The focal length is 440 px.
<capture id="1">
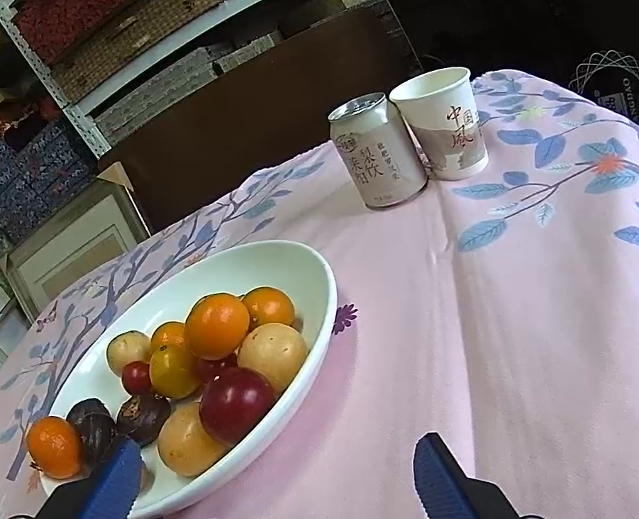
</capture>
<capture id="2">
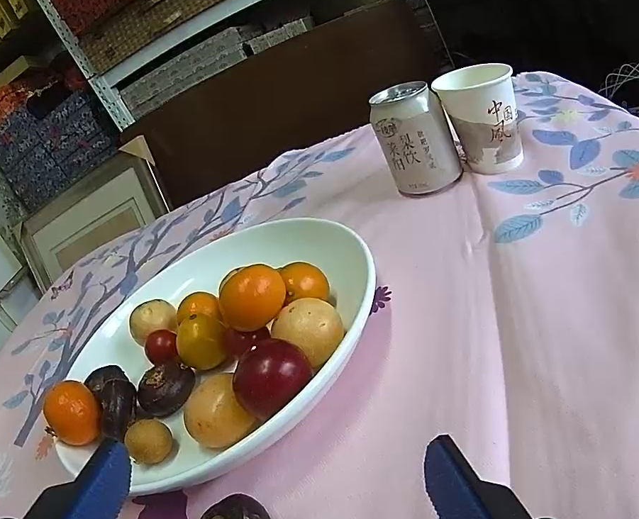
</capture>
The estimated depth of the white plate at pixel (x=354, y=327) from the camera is 22 centimetres.
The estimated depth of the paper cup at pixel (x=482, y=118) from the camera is 33 centimetres.
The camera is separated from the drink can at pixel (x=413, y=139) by 35 centimetres.
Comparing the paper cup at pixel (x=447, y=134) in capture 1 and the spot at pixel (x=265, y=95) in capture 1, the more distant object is the spot at pixel (x=265, y=95) in capture 1.
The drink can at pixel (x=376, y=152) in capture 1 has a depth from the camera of 35 centimetres.
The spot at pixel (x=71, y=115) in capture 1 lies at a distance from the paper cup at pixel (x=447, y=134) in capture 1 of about 119 centimetres.
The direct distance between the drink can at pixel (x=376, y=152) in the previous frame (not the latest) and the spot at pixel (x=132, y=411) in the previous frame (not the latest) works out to 27 centimetres.
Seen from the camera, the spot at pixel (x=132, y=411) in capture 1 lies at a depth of 26 centimetres.
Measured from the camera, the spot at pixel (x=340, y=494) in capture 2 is 18 centimetres away.
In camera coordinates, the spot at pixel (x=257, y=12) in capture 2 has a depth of 112 centimetres.
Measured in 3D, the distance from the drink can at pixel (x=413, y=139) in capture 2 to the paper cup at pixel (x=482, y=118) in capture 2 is 6 centimetres.
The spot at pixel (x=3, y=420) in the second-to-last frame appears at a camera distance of 41 centimetres.
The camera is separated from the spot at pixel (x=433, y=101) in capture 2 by 34 centimetres.
